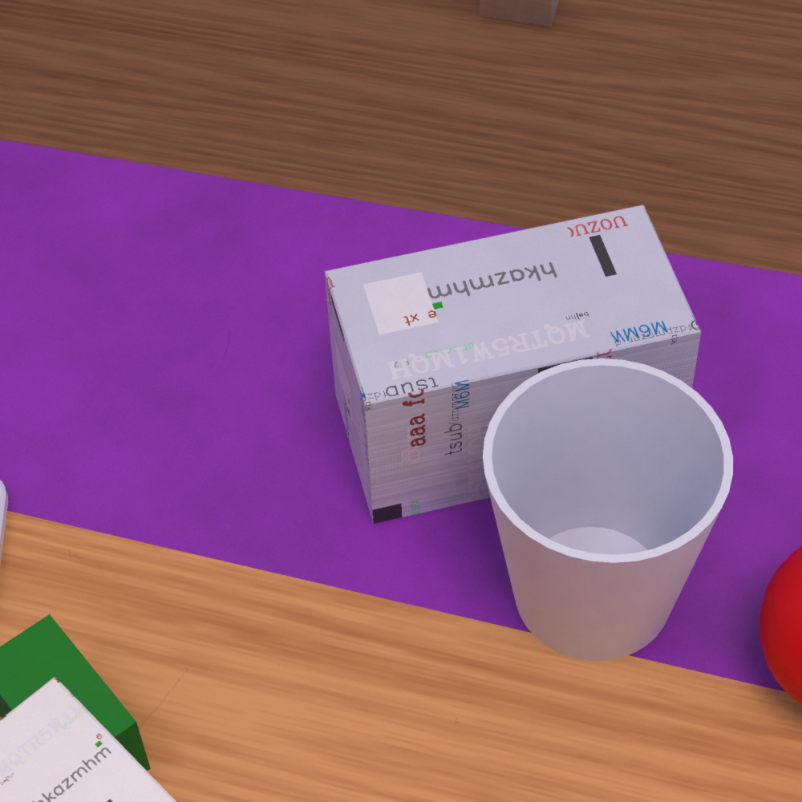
[INFO] camera range to the cup near (603, 494): 69.6cm.
[INFO] measured depth of the box near (486, 340): 67.2cm.
[INFO] measured depth of the spot at (559, 219): 183.9cm.
